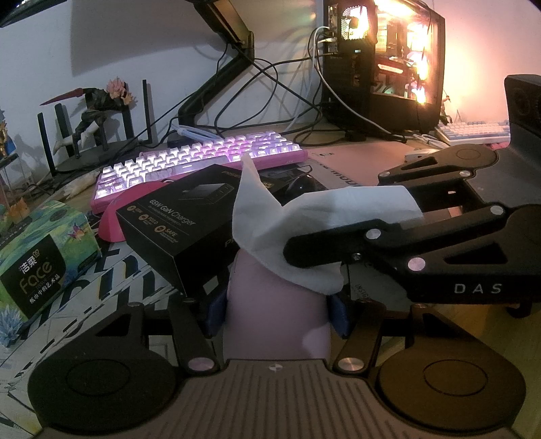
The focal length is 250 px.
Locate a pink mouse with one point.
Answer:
(112, 216)

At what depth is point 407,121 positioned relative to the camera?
0.610 meters

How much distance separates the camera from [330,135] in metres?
0.540

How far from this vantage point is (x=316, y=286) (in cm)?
11.9

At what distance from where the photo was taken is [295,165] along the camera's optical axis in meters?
0.369

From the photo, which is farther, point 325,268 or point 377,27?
point 377,27

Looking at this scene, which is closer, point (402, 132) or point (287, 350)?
point (287, 350)

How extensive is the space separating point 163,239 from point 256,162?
0.207 meters

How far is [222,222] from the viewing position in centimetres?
17.7

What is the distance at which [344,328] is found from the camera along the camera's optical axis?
0.094 meters

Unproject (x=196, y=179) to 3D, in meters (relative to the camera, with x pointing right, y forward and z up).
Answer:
(-0.080, 0.241, 0.053)

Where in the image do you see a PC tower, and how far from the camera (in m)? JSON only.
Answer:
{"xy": [382, 64], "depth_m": 0.514}

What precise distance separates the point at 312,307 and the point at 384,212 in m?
0.054

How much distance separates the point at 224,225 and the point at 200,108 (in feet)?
1.539

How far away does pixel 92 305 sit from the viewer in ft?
0.495

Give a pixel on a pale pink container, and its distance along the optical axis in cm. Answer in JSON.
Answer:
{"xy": [270, 304], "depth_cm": 11.7}

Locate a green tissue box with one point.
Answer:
(40,253)

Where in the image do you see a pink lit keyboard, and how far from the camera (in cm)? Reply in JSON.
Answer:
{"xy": [202, 158], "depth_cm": 33.4}

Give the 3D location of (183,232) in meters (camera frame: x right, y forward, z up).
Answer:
(-0.064, 0.166, 0.000)

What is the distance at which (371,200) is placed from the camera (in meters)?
0.104

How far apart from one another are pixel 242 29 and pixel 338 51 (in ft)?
0.877

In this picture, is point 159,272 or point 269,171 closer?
point 159,272

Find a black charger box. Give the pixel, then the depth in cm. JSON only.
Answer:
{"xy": [182, 216], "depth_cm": 18.4}
